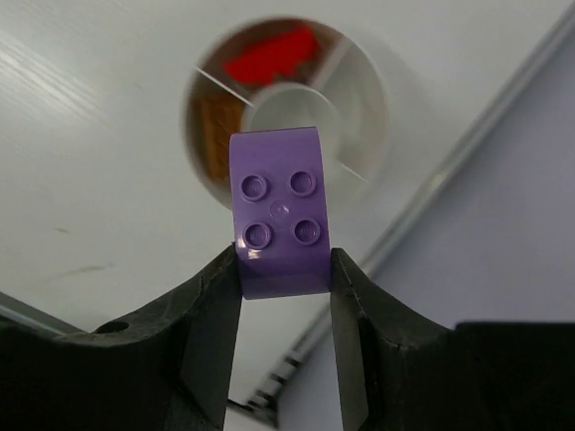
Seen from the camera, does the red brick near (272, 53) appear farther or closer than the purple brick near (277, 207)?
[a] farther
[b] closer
[a]

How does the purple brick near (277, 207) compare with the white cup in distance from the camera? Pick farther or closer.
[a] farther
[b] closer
[b]

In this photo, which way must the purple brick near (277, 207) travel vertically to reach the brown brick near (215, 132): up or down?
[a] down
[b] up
[b]

